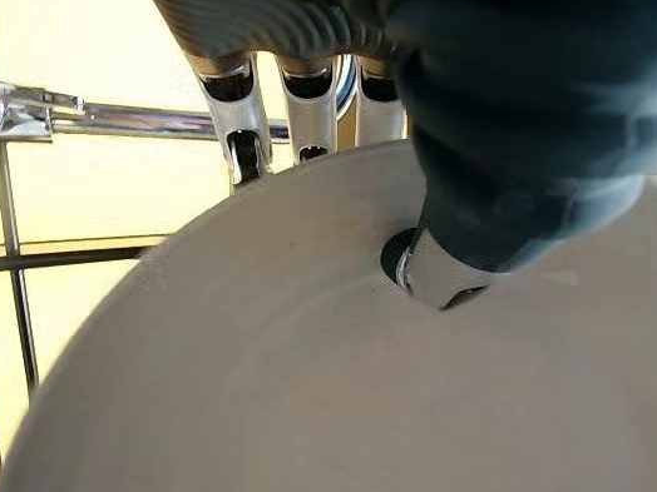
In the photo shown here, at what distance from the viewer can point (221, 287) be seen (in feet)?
0.330

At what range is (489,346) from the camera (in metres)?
0.123

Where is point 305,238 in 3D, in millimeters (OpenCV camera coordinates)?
(-6, -2, 103)

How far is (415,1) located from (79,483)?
0.114 metres

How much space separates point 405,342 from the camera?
0.120 meters

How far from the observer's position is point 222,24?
0.257ft

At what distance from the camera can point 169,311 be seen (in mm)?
97

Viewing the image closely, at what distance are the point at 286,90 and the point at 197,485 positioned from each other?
113mm

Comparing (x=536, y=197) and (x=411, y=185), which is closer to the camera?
(x=536, y=197)

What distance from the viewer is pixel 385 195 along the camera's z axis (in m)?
0.102

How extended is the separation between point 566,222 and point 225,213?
0.234 feet

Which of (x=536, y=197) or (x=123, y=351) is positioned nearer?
(x=536, y=197)

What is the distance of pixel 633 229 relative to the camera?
0.118m

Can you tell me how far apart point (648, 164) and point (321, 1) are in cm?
5.8

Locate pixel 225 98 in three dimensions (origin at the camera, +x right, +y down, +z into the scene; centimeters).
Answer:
(-2.8, -4.0, 11.0)

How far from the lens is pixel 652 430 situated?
117 mm

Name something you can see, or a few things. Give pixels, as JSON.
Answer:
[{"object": "plate", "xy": [367, 410]}]

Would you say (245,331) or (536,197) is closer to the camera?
(536,197)
